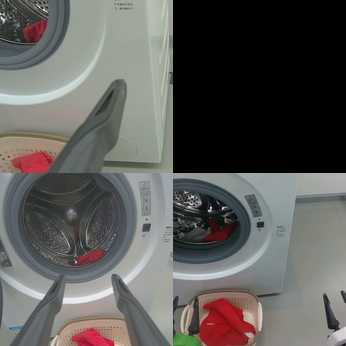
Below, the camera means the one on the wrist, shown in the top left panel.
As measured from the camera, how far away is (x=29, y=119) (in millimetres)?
551

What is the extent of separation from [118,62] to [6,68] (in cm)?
23.3

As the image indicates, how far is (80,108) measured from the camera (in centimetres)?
48.5

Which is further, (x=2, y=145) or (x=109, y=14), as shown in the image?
(x=2, y=145)

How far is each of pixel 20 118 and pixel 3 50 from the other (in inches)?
5.95

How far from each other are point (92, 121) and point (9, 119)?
51.8 centimetres

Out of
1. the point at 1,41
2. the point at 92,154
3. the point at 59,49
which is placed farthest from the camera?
the point at 1,41

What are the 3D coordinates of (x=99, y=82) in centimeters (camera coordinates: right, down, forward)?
(2.4, -0.7, 42.7)

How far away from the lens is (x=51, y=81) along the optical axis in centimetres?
48.7

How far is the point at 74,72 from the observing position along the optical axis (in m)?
0.454

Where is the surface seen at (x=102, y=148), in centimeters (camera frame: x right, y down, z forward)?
(0.6, 2.3, 8.4)

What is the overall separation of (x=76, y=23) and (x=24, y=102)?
0.709 ft

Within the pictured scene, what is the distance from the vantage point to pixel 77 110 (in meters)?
0.489

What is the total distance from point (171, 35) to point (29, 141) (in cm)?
71.9

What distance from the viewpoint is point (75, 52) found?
0.430 m

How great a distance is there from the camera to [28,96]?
52.5 cm

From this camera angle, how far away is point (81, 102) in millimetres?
474

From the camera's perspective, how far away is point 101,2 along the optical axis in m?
0.348

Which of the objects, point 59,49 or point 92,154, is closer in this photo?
point 92,154

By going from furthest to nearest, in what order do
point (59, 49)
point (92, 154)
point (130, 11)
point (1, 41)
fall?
point (1, 41) → point (59, 49) → point (130, 11) → point (92, 154)

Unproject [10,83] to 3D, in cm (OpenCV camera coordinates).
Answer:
(-15.0, -0.7, 52.4)

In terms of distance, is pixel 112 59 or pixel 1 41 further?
pixel 1 41

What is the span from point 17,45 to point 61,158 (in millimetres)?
492
